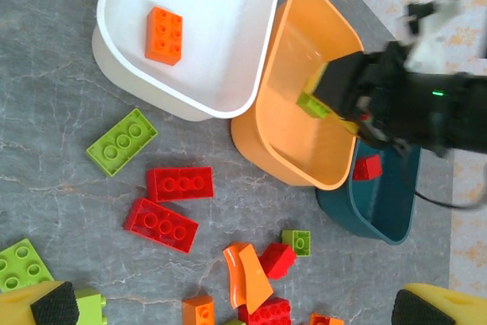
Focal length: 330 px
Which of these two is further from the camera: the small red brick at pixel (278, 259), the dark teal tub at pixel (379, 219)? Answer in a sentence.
Between the small red brick at pixel (278, 259) and the dark teal tub at pixel (379, 219), the object deeper in the scene is the dark teal tub.
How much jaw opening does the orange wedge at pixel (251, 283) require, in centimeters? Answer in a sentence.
Measured across, the orange wedge at pixel (251, 283) comes to 4.1 cm.
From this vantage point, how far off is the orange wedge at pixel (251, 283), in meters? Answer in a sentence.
Looking through the camera, the orange wedge at pixel (251, 283) is about 0.347 m away.
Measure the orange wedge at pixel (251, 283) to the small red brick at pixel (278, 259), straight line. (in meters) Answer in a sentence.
Going straight from the orange wedge at pixel (251, 283) to the small red brick at pixel (278, 259) covers 0.046 m.
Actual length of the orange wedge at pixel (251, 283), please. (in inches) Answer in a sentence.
Lengthwise, the orange wedge at pixel (251, 283) comes in at around 2.8 in.
